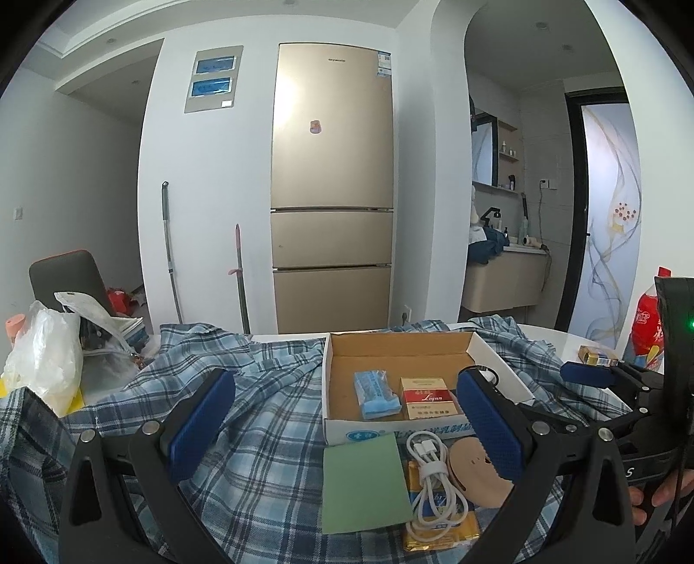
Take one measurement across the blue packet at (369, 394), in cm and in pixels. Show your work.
Real size ≈ 4.0 cm
Endpoints: (357, 397), (391, 389)
Size in the image = √((391 - 357)² + (397 - 389)²) = 35 px
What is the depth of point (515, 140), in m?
1.662
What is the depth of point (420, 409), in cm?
25.9
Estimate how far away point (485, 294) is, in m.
1.458
